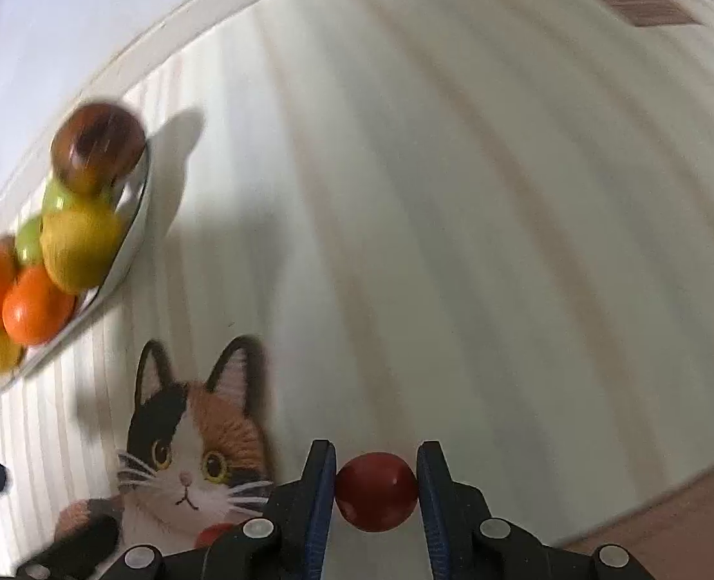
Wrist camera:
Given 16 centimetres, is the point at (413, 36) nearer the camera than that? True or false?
false

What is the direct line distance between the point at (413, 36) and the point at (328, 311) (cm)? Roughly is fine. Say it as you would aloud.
nineteen centimetres

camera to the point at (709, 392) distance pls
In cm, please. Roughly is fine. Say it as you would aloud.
eleven centimetres

